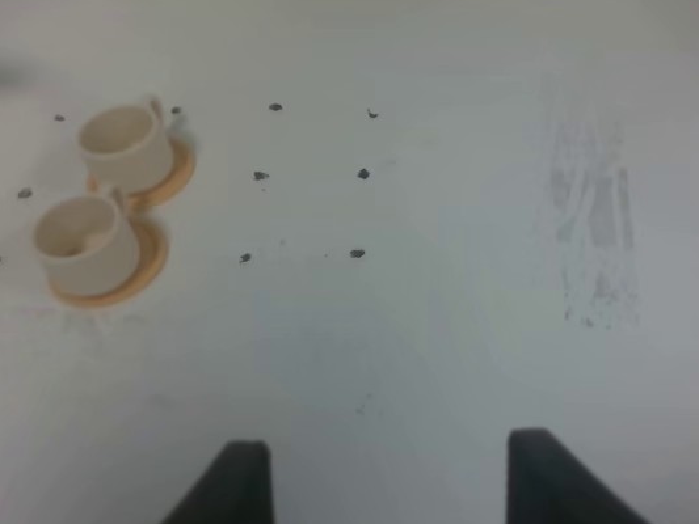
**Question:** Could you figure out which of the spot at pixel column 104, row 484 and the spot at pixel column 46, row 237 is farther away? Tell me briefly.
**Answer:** Probably the spot at pixel column 46, row 237.

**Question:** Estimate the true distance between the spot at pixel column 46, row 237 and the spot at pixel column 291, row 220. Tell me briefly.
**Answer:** Close to 14.8 centimetres.

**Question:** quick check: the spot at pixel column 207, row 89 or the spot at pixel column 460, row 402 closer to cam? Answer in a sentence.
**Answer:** The nearer one is the spot at pixel column 460, row 402.

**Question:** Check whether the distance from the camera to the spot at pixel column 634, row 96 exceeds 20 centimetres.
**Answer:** yes

